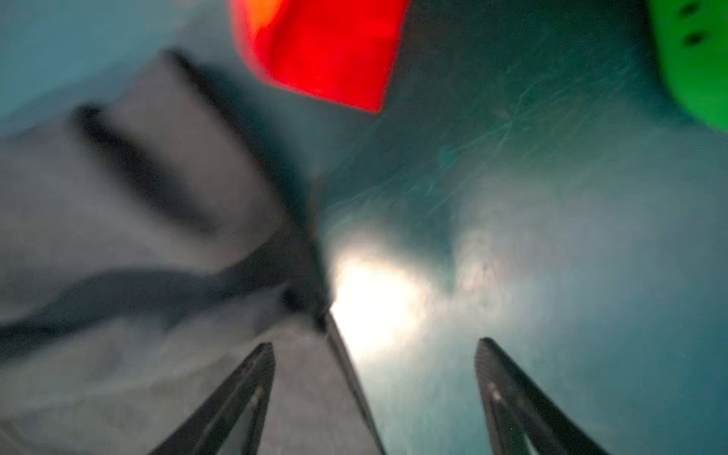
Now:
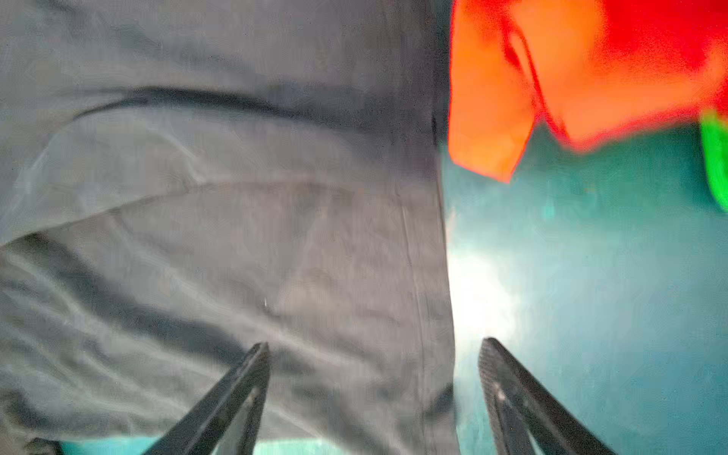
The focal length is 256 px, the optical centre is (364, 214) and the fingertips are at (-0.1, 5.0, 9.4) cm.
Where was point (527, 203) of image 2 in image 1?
[415, 144]
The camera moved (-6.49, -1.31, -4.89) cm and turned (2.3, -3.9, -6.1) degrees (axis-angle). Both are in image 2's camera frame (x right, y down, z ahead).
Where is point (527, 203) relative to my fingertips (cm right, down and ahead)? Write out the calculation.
Same point in image 1: (415, 144)
Lens distortion: small
Without the rotation = (415, 144) rotated by (-2.3, 3.9, 6.1) degrees = (439, 161)
Disparity in x = 439 - 527 = -88 px
Pixels from centre = 439 - 364 = 75 px
Depth = (focal length · move right - pixels from centre · move ahead) / disparity = (256 · (-6.49) - 75 · (-4.89)) / (-88) = (-1661.44 - (-366.75)) / (-88) = -1294.69 / (-88) = 14.7 cm
Right of the camera = (x - centre x) · depth / focal length = (527 - 364) · 14.7 / 256 = 9.4 cm
Down from the camera = (y - centre y) · depth / focal length = (203 - 214) · 14.7 / 256 = -0.6 cm
Offset = (right, down, depth) - fingertips = (9.4, -0.6, 14.7) - (-0.1, 5.0, 9.4) = (9.5, -5.6, 5.3) cm
Between the fingers? no
